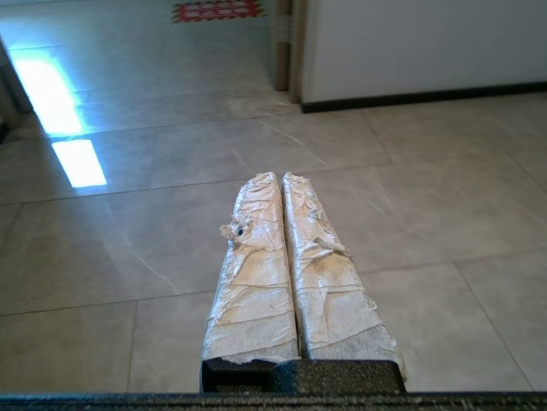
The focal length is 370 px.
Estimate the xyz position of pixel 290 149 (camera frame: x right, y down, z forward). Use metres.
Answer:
(0.054, -0.199, 1.327)

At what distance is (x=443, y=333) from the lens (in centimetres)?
85.5

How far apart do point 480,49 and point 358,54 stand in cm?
49.1

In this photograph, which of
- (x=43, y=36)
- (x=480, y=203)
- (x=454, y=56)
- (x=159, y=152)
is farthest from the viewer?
(x=43, y=36)

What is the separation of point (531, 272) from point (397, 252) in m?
0.335

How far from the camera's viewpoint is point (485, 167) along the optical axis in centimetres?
128.5

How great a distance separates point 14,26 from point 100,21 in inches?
22.16

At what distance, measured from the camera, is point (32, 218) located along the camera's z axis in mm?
1064

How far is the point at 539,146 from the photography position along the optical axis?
1.385 metres

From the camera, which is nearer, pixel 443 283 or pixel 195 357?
pixel 195 357

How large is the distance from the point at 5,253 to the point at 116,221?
1.015 feet

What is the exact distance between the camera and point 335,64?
4.575 feet

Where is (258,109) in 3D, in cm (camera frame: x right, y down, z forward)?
(-7.1, -39.4, 151.8)

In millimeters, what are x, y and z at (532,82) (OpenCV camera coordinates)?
(1084, -517, 1620)

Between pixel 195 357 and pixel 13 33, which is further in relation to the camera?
pixel 13 33

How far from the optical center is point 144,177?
3.964 ft

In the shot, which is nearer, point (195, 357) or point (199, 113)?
point (195, 357)

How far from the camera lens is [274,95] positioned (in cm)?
161.4

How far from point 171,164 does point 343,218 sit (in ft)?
2.001

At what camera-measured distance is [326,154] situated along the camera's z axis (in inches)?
51.55

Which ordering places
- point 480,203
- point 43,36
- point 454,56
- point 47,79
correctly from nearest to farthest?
1. point 480,203
2. point 454,56
3. point 47,79
4. point 43,36

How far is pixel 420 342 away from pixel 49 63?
211.4cm

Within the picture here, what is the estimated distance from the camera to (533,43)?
1.493 metres
